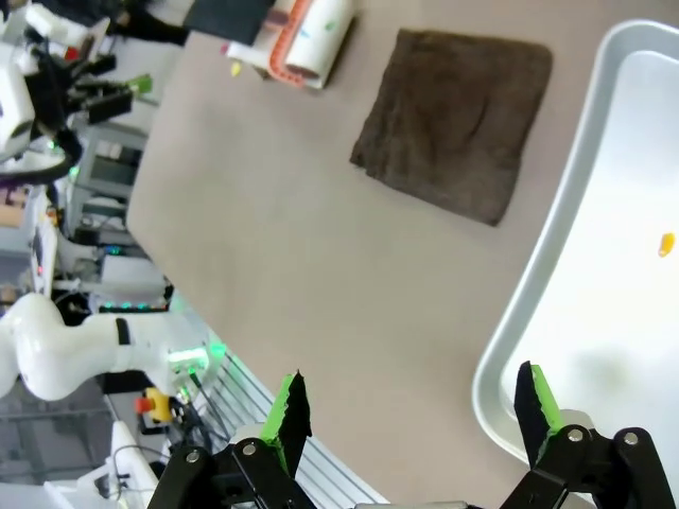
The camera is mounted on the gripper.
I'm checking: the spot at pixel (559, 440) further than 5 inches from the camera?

No.

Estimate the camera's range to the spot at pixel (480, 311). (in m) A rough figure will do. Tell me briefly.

The depth of the spot at pixel (480, 311) is 0.29 meters.

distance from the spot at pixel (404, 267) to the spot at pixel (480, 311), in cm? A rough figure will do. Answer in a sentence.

The real-world distance between the spot at pixel (404, 267) and the spot at pixel (480, 311) is approximately 8 centimeters.

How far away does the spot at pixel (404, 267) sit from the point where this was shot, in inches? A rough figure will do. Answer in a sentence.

Relative to the camera, the spot at pixel (404, 267) sits at a depth of 13 inches.

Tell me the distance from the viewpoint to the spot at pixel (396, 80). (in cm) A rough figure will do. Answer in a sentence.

Seen from the camera, the spot at pixel (396, 80) lies at a depth of 34 centimeters.

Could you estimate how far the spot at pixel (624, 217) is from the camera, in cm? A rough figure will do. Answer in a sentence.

Looking through the camera, the spot at pixel (624, 217) is about 22 centimeters away.

